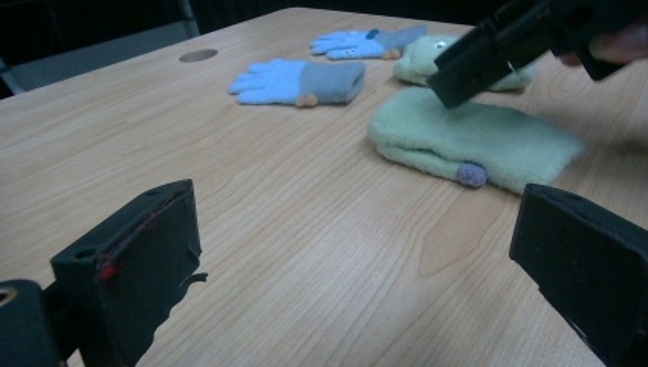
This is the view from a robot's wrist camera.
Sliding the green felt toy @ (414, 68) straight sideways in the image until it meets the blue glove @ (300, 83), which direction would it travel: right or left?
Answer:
left
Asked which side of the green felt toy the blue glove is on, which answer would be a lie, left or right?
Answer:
right
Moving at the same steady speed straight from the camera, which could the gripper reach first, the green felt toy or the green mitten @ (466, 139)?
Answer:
the green mitten
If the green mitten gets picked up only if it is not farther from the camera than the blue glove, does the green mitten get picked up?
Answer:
yes
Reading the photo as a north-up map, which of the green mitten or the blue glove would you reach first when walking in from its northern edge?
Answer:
the blue glove
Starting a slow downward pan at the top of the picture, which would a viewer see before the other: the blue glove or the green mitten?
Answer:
the blue glove
